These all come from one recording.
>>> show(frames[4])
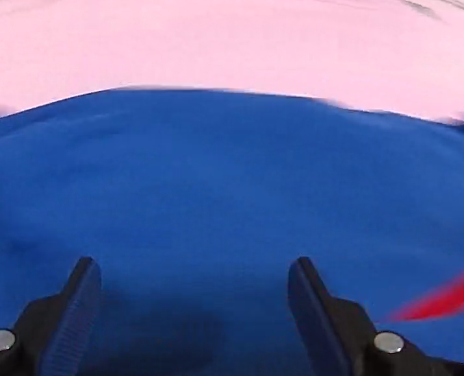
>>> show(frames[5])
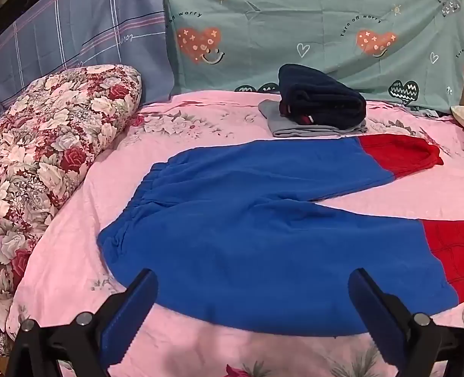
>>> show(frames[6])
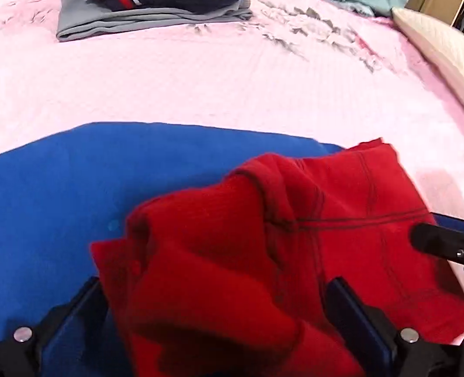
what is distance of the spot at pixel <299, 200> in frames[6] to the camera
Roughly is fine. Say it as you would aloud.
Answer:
one hundred twenty millimetres
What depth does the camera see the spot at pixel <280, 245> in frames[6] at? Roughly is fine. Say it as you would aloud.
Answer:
one hundred eleven millimetres
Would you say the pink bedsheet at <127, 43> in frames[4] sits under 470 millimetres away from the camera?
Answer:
yes
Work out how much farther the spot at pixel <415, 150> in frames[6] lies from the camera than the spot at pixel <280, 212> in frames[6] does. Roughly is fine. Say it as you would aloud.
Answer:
one hundred thirty-one millimetres
